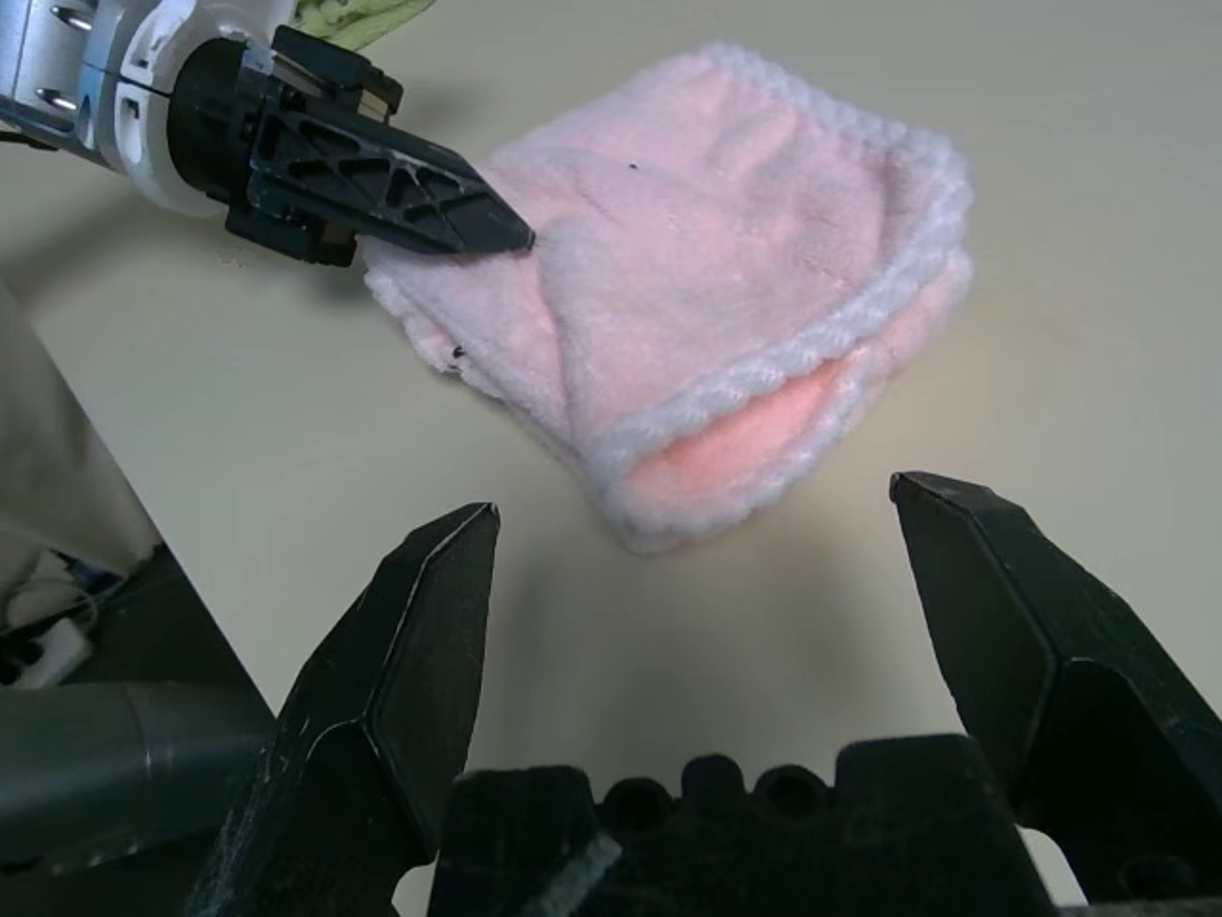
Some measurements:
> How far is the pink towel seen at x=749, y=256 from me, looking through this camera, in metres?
roughly 0.212 m
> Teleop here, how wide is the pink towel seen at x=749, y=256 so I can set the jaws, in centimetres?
roughly 13.1 cm
